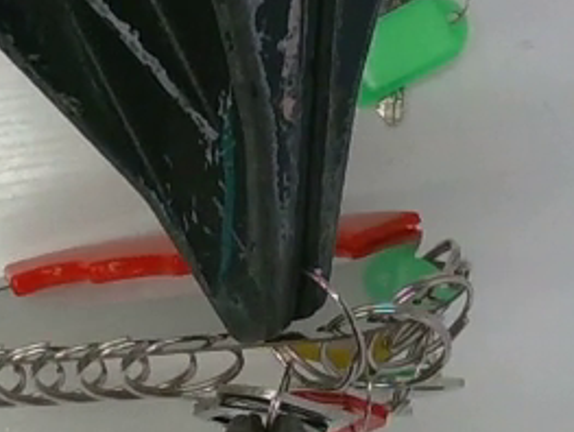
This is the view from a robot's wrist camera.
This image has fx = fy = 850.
Is pixel x=136, y=66 more distant from the camera than 0.3 metres? Return a boolean.
False
What is the distance between the camera and pixel x=411, y=415 (m)?
~0.256 metres
From where this photo was taken, how far away is pixel x=559, y=12 (m)?
~0.290 metres
Please report the distance between the lens and pixel x=369, y=352. I need it in m.
~0.145 metres
Estimate the camera's range to pixel x=158, y=424. I need it in m.
~0.241 metres
Checking: how far is pixel x=348, y=64 from my camera right now (m)?
~0.116 metres
What's the distance between pixel x=369, y=352 and pixel x=411, y=415 (m)?
~0.120 metres
